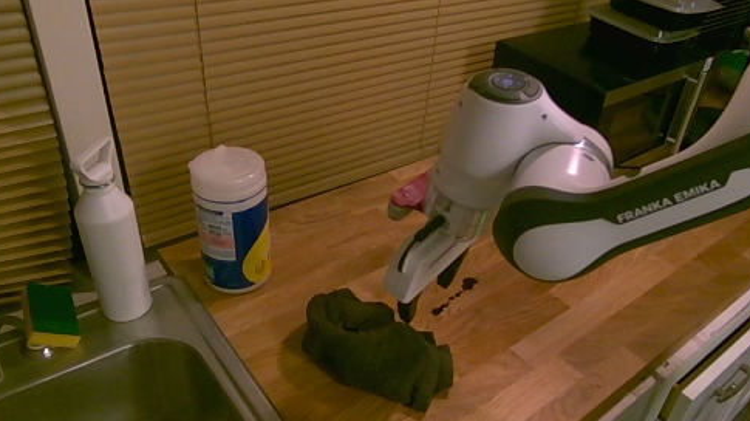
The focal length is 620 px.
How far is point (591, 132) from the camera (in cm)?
62.6
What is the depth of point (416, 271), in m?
0.659
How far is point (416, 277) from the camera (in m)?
0.666
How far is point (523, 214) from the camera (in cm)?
54.7
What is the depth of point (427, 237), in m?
0.657
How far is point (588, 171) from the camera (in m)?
0.579
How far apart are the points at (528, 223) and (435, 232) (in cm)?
15.3
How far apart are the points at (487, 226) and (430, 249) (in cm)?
7.1
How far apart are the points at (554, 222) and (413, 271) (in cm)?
18.4
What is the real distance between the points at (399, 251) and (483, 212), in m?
0.098
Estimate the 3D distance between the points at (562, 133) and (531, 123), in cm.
3.6
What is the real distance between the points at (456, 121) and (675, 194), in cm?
21.2
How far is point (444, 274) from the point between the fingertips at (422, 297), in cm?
4.3
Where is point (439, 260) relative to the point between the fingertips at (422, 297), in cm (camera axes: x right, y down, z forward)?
1.5, -6.2, -12.4
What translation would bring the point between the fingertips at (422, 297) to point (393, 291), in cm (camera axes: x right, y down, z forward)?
-3.8, -2.9, -13.9
